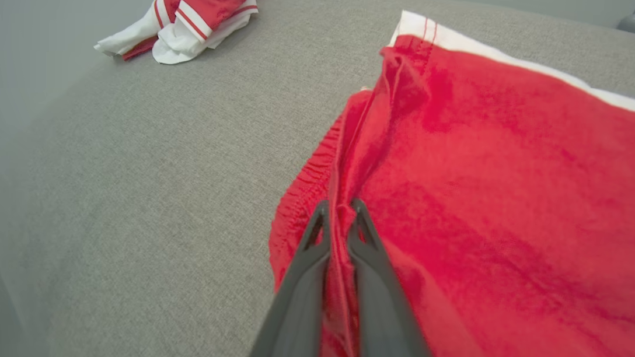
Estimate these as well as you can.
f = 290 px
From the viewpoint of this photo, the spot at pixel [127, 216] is 21.1 centimeters away.
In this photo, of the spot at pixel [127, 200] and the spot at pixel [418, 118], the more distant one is the spot at pixel [127, 200].
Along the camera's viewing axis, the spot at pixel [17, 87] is 55.9 centimeters out.
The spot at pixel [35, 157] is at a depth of 29.6 centimeters.
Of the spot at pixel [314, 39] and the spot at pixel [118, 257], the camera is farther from the spot at pixel [314, 39].
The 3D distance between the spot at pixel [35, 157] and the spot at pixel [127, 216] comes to 18.1 centimeters.
